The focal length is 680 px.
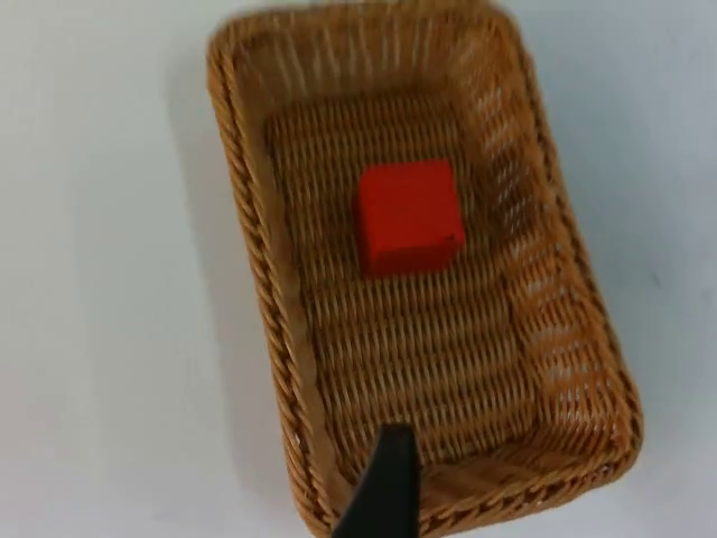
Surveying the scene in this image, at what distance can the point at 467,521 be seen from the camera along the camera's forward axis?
334mm

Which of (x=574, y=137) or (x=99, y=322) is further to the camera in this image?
(x=574, y=137)

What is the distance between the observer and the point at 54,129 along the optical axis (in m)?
0.428

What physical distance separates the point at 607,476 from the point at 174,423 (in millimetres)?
235

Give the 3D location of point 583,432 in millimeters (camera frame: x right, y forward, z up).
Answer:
(122, 384, -84)

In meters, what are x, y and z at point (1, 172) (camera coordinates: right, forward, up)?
(-0.216, 0.415, 0.066)

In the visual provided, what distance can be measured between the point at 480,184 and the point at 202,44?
20.6 cm

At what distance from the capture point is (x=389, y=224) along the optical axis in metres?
0.368

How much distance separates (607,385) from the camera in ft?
1.241

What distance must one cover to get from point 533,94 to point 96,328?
291 millimetres

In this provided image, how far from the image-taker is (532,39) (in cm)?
50.5

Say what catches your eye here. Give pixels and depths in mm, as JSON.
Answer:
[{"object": "cube", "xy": [409, 216], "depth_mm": 371}, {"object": "basket", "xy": [247, 224], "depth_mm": 358}]

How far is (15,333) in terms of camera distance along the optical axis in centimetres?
39.0

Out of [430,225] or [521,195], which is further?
[521,195]

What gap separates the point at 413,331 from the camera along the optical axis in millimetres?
410

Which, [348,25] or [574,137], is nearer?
[348,25]

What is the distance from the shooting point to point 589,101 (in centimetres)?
49.7

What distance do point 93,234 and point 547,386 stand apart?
28.4 cm
